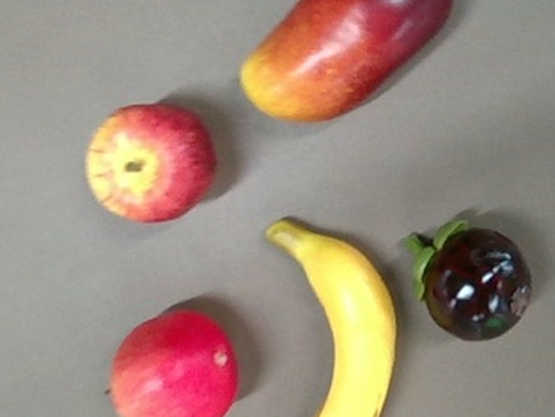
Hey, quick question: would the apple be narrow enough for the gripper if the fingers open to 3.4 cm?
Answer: no
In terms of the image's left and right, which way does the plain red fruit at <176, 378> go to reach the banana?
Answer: right
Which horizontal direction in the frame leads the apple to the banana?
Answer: right
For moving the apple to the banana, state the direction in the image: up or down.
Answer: down
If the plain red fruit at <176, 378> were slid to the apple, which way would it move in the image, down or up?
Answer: up
